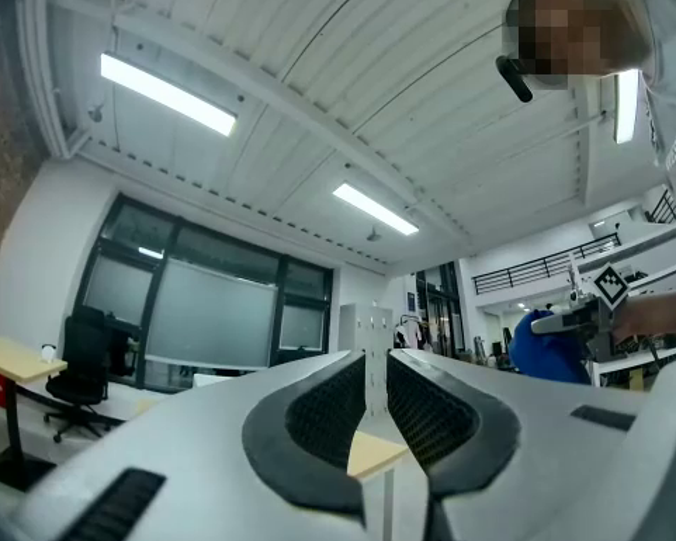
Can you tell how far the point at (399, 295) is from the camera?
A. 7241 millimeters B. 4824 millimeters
B
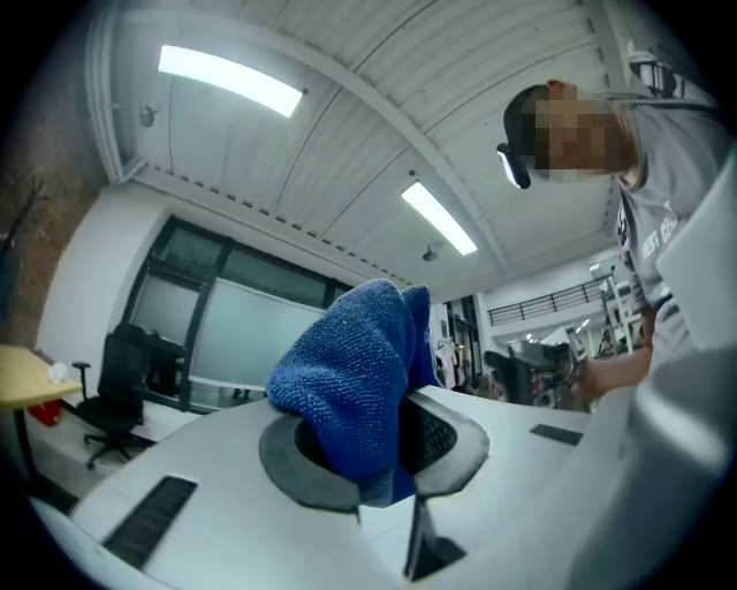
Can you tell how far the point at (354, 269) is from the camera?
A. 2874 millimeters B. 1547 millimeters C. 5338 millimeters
A
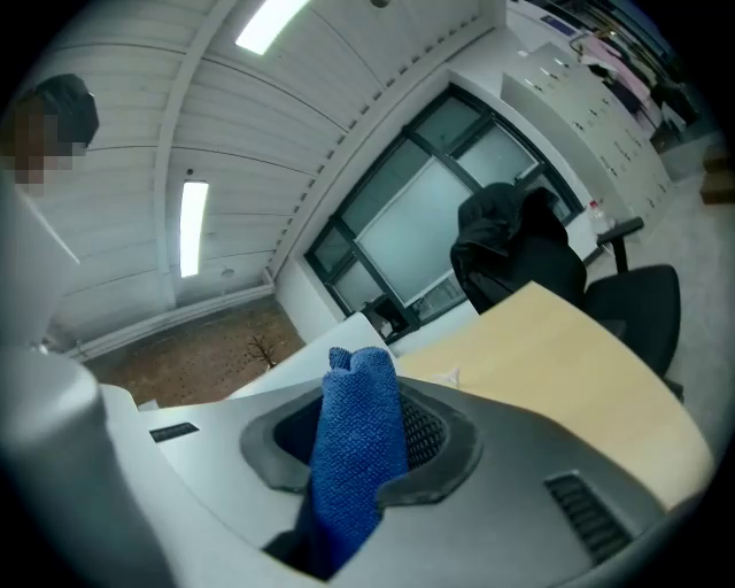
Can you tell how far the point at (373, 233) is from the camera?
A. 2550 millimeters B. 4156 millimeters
A
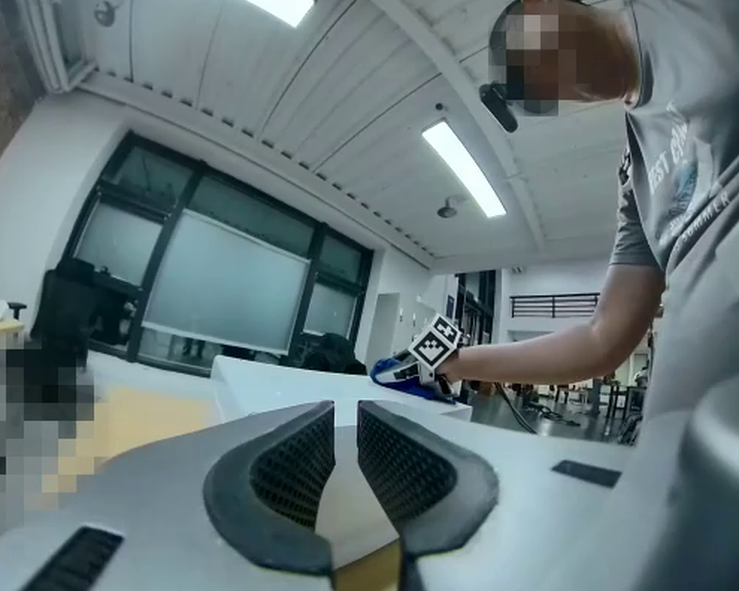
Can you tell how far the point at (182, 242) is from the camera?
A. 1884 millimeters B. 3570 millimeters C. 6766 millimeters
A
